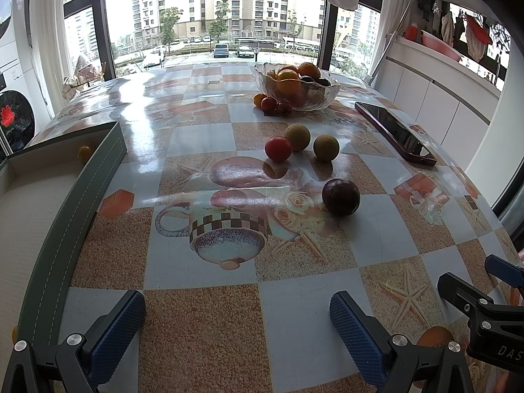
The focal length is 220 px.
- How far should the small red fruit at (278,148) move left/right, up/down and forward/back, in the camera's frame, to reach where the dark purple plum at (340,196) is?
1) right: 3 cm, down: 4 cm, back: 4 cm 2) left: 3 cm, up: 4 cm, back: 4 cm 3) left: 3 cm, down: 4 cm, back: 4 cm 4) right: 3 cm, up: 4 cm, back: 4 cm
- 1
- If the robot picked up the green-rimmed tray at (65,234), which horizontal direction would it need to carry it to reach the smartphone at (394,132)?
1) left 2) right
- 2
- What is the depth of the small red fruit at (278,148) relative to the green-rimmed tray at (65,234), as seen from the camera: farther or closer?
1) farther 2) closer
- 1
- Based on the photo, is the small red fruit at (278,148) too wide to grip with fingers that open to 1 cm?
1) No 2) Yes
- 2
- relative to the camera, is the green-rimmed tray at (65,234) farther or closer than the smartphone at (394,132)?
1) closer 2) farther
- 1
- Which vertical direction in the image is the dark purple plum at (340,196) from the smartphone at (394,132)? Choose up or down.
1) up 2) down
- 2
- To be placed on the smartphone at (394,132), does the green-rimmed tray at (65,234) have to go down or up in the frame?
1) up 2) down
- 1
